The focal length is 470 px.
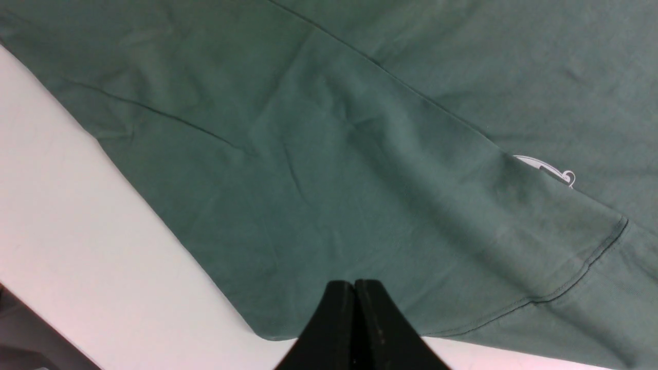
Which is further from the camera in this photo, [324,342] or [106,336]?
[106,336]

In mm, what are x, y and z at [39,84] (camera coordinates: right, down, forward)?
(-224, -82, 349)

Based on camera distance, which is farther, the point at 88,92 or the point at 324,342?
the point at 88,92

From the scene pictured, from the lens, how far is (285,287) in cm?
31.2

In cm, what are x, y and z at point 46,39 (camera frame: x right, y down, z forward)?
(-21.7, -11.5, 34.7)

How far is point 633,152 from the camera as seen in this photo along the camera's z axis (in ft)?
1.015

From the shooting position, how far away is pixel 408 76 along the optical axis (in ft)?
1.071

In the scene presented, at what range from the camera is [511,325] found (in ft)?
0.969

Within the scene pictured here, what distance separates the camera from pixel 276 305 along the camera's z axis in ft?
1.028

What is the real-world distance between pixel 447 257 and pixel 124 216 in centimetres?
22.6

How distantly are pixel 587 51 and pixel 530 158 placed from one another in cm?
8.6

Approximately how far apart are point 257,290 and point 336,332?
23.7 centimetres

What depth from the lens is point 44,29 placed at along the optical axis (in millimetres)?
349

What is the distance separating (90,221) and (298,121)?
0.539ft

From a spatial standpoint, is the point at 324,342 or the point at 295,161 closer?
the point at 324,342

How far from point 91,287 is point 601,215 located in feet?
1.135

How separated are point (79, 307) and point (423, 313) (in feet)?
0.774

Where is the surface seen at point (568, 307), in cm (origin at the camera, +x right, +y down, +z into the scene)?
(14.2, 7.0, 29.0)

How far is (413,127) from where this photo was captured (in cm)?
31.9

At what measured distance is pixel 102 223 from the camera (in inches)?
13.09

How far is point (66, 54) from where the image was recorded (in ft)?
1.133
